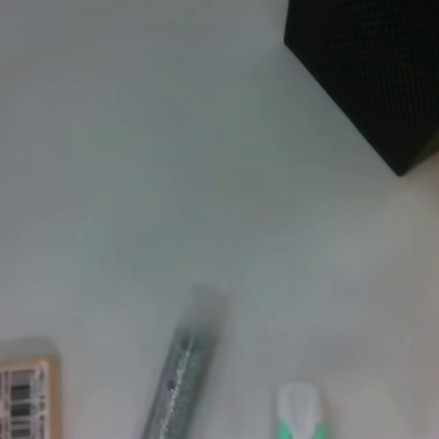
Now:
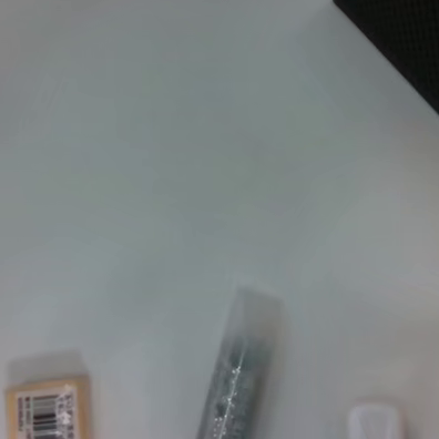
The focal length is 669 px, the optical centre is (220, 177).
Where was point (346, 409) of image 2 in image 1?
[278, 389]
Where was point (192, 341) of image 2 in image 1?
[150, 329]
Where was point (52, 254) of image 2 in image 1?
[33, 251]
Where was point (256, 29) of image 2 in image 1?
[217, 64]
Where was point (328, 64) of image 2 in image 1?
[277, 96]
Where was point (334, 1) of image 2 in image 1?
[285, 42]
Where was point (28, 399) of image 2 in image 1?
[7, 373]
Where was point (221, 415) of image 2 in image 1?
[172, 388]
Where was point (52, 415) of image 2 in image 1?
[27, 386]
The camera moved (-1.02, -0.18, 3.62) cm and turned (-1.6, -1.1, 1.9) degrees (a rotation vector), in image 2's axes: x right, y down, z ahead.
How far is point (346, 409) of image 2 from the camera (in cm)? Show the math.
Match in image 1: (278, 389)
Lens distortion: small
Corrected for the turn = (278, 389) rotated by (1.6, 1.1, -1.9) degrees = (297, 367)
Disparity in x = 297 - 346 = -49 px
Pixels from centre = 297 - 220 = 77 px
Depth = (focal length × move right - pixels from centre × move ahead) / disparity = (669 × (-1.02) - 77 × 3.62) / (-49) = (-682.38 - 278.74) / (-49) = -961.12 / (-49) = 19.6 cm
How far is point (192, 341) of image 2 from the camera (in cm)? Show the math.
Match in image 1: (150, 329)
Lens distortion: small
Corrected for the turn = (150, 329) rotated by (1.6, 1.1, -1.9) degrees = (168, 311)
Disparity in y = 311 - 341 = -30 px
Pixels from centre = 311 - 177 = 134 px
Depth = (focal length × move down - pixels from centre × move ahead) / disparity = (669 × (-0.18) - 134 × 3.62) / (-30) = (-120.42 - 485.08) / (-30) = -605.5 / (-30) = 20.2 cm
